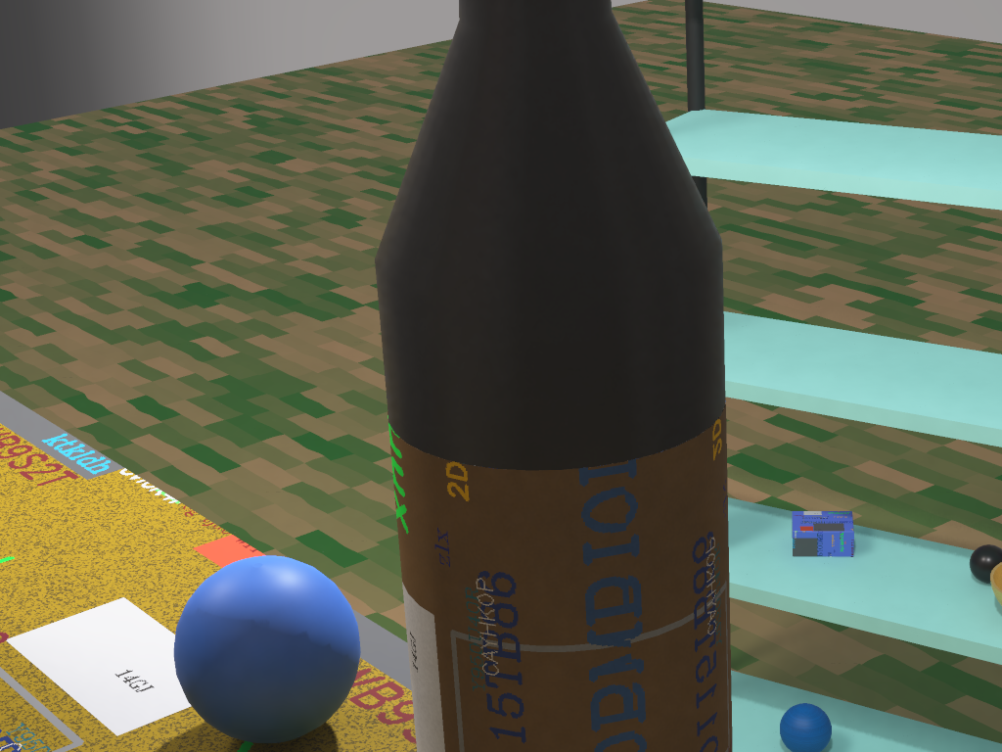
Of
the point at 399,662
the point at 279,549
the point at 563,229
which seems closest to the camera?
the point at 563,229

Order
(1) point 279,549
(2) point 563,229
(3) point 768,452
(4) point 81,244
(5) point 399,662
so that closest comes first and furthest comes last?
(2) point 563,229 → (5) point 399,662 → (1) point 279,549 → (3) point 768,452 → (4) point 81,244

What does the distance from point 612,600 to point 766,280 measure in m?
3.341

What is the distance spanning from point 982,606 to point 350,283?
6.995ft

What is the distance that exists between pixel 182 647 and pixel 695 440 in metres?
0.222

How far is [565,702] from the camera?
1.348ft

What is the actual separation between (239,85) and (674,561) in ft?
18.048

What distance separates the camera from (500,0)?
0.381 m

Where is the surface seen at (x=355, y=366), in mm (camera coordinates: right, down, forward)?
(-259, -17, 3381)

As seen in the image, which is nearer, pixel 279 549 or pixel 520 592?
pixel 520 592

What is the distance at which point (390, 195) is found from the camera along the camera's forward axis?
4.463m

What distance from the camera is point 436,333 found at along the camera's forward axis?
39.0 cm

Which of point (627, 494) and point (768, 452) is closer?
point (627, 494)

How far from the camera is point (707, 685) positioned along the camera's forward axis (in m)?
0.427

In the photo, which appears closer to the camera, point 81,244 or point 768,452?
point 768,452

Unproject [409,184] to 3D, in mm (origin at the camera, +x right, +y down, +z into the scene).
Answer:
(-19, -40, 400)

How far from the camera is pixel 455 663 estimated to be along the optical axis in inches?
16.48

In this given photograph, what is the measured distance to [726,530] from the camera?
0.428 m

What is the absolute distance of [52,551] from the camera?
0.722 meters

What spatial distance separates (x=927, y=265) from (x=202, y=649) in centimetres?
331.3

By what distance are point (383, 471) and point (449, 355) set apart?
2.553 m

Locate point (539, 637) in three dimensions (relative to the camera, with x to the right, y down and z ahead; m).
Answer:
(0.008, 0.056, 0.406)

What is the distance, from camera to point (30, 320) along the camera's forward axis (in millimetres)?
3739
